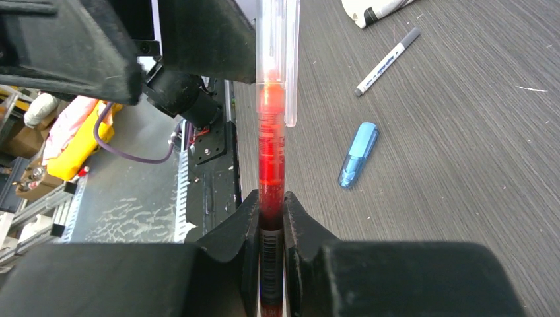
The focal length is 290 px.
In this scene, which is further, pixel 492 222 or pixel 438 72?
pixel 438 72

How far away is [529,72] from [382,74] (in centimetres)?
15.8

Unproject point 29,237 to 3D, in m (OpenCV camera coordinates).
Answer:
(-0.618, 0.189, 0.706)

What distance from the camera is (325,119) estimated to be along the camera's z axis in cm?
41.7

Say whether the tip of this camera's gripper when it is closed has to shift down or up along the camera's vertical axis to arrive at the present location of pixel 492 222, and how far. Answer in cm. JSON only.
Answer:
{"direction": "down", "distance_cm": 3.9}

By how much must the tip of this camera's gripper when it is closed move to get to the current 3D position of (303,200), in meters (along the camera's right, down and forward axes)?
(0.039, 0.033, 0.228)

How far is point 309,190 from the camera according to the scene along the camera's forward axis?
380 millimetres

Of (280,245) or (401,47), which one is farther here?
(401,47)

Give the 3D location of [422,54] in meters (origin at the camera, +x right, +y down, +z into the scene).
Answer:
(0.195, -0.144, 0.379)

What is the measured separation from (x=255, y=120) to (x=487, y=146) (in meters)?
0.332

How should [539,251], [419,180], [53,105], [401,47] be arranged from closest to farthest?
[539,251]
[419,180]
[401,47]
[53,105]

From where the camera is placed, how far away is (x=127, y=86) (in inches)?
3.09

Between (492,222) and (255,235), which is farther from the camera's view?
(492,222)

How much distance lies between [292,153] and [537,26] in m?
0.321

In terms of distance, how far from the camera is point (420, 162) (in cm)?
32.0

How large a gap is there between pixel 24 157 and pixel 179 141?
12.661ft

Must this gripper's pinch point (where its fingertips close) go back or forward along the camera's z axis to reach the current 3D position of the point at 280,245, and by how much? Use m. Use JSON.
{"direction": "back", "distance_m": 0.039}

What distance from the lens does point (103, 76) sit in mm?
83

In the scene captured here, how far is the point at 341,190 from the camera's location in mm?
356

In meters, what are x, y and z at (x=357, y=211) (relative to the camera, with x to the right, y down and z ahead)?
(0.095, 0.057, 0.333)

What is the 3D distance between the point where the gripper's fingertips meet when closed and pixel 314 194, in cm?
23.1

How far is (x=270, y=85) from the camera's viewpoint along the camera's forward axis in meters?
0.095

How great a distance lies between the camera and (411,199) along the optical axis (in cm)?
30.8

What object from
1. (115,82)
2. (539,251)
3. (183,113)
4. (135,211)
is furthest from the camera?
(135,211)

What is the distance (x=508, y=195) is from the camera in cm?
26.5

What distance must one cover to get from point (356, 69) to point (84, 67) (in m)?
0.401

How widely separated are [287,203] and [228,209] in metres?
0.332
